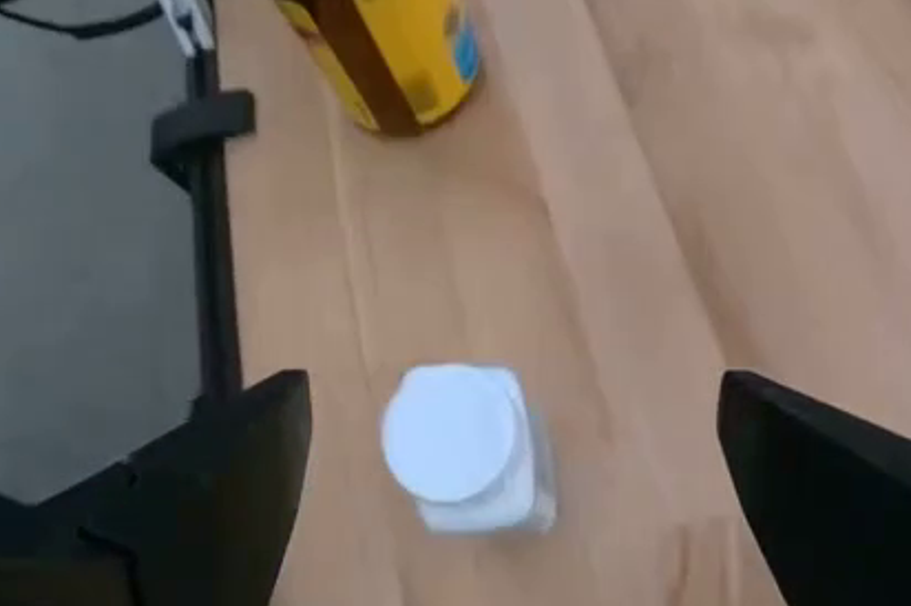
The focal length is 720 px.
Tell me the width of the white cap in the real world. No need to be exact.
around 4 centimetres

